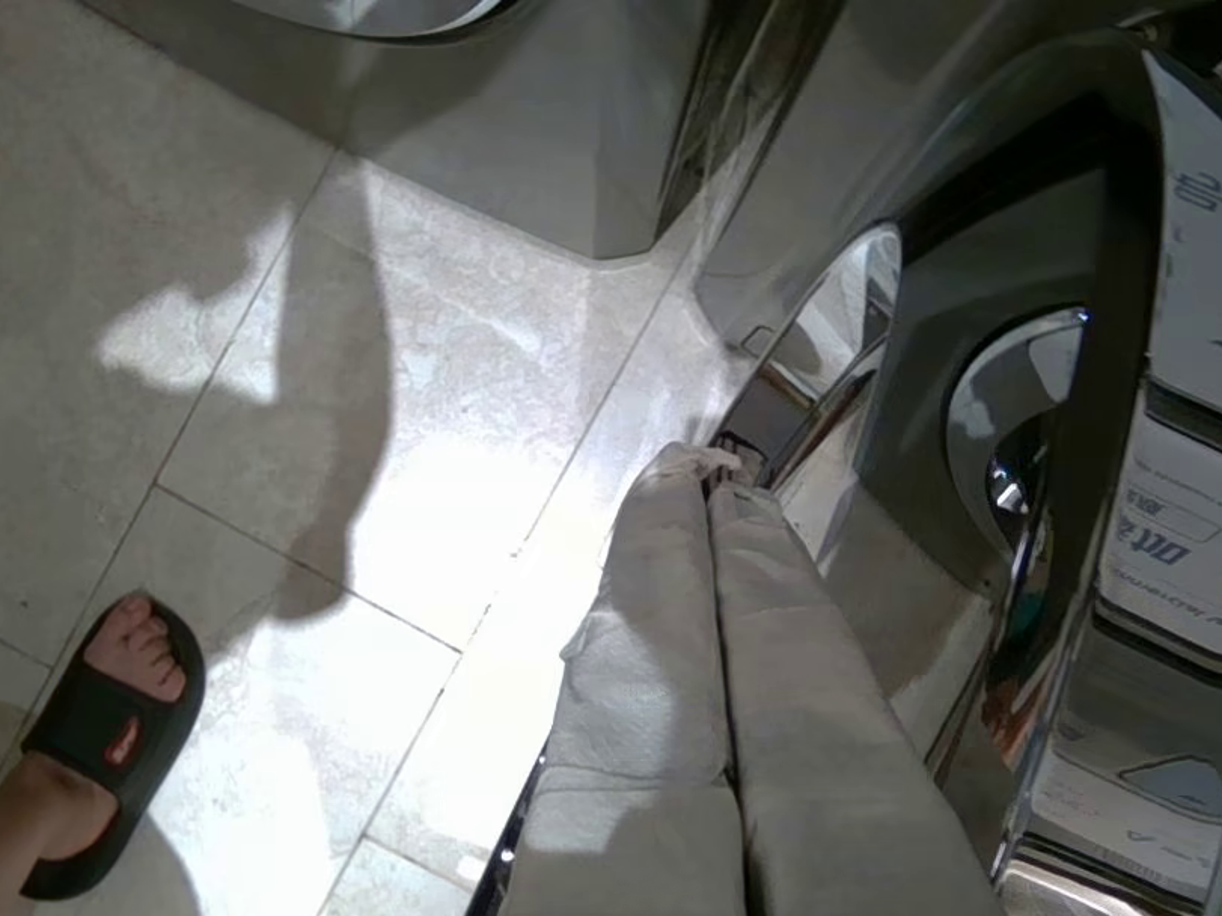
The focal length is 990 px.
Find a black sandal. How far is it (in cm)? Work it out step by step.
Position in the image: (113, 751)
Edges: (40, 719), (157, 786)
Size in pixels = sqrt((157 - 40)**2 + (786 - 719)**2) = 135 px
Real size ~ 13.6 cm
Depth = focal length * real size / size in pixels = 990 * 13.6 / 135 = 99.7 cm
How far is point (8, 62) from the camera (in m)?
1.143
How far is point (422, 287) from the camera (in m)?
1.093
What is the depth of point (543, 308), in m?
1.083
